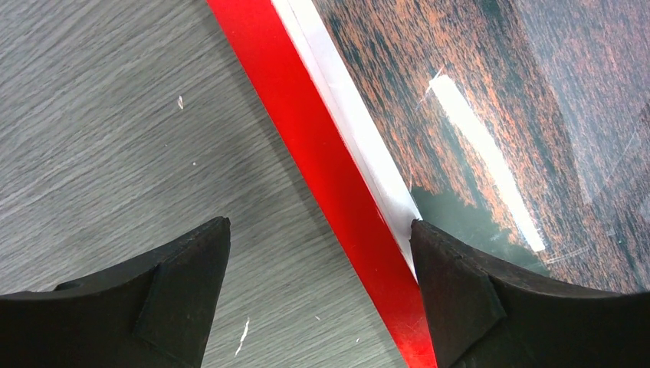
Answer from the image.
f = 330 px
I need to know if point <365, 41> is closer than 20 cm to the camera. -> Yes
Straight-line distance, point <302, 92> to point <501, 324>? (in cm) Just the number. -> 9.7
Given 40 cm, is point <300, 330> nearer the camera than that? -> Yes
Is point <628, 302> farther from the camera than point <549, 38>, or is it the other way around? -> point <549, 38>
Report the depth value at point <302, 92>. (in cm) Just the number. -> 12.6
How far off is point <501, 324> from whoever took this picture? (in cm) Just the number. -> 7.4
